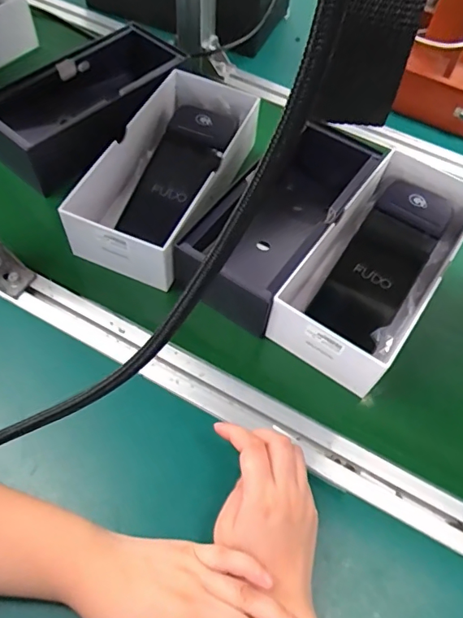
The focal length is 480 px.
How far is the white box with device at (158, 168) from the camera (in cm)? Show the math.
Endpoints: (215, 81), (102, 267)
Real size ≈ 25.5 cm
Size in the image = √((215 − 102)² + (267 − 81)²) = 218 px
Distance = focal length × real size ÷ size in the image = 480 × 25.5 ÷ 218 = 56.1 cm
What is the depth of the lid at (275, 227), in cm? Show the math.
Endpoints: (330, 128), (211, 307)
Real size ≈ 24.1 cm
Size in the image = √((330 − 211)² + (307 − 128)²) = 215 px
Distance = focal length × real size ÷ size in the image = 480 × 24.1 ÷ 215 = 53.8 cm
